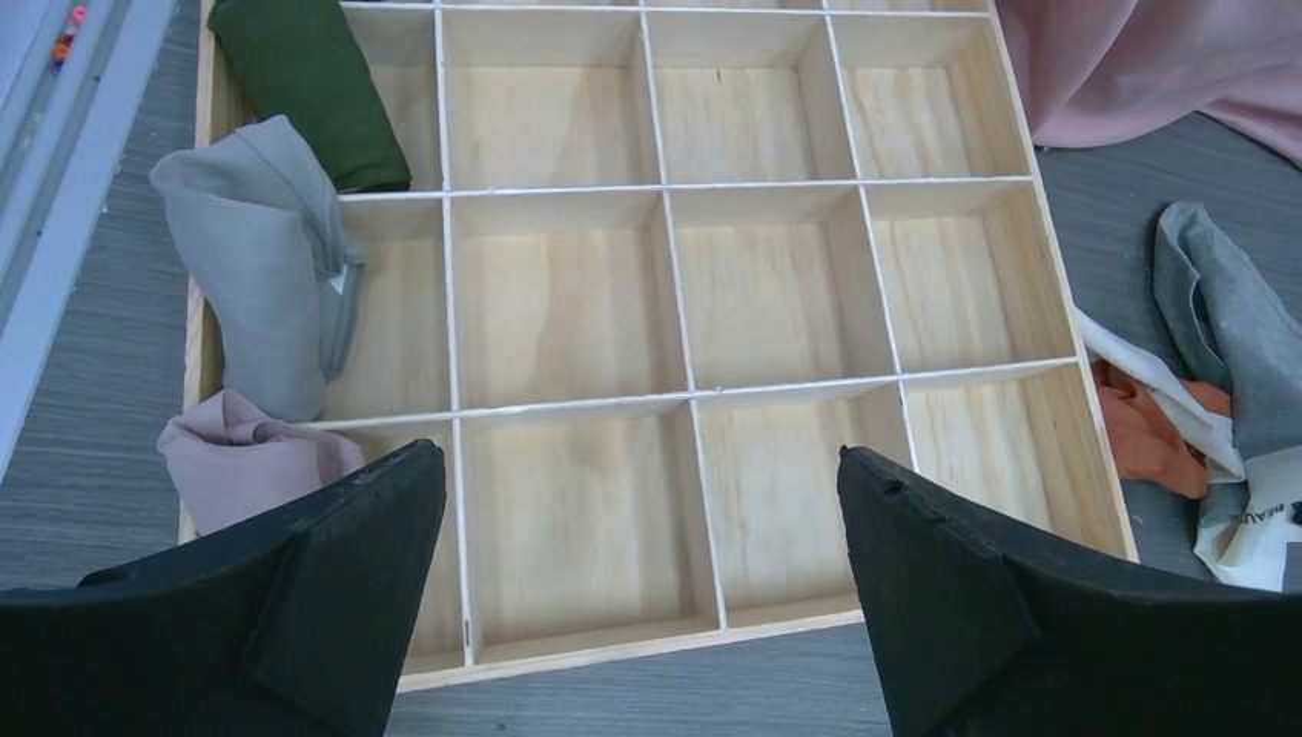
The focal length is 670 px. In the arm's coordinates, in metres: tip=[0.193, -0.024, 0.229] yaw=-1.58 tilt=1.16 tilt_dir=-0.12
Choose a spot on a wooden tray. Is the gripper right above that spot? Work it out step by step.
Wooden tray: pixel (716, 277)
Where the gripper would land: (545, 515)
Error right in the picture ≈ 0.092 m
Error up in the picture ≈ 0.136 m
Picture right, in the arm's axes = (cos(yaw), sin(yaw)) = (cos(-1.58), sin(-1.58)) = (-0.009, -1.000)
Picture up, in the arm's axes = (-sin(yaw), cos(yaw)) = (1.000, -0.009)
Move = error right × picture right + error up × picture up = 0.092 × (-0.009, -1.000) + 0.136 × (1.000, -0.009) = (0.135, -0.093) m
Goal = tip + move = (0.193, -0.024) + (0.135, -0.093) = (0.328, -0.117) m
Distance to move = √(0.135² + (-0.093)²) = 0.164 m
Lined up (within 0.02 m)? 0.164 ≥ 0.02, so no
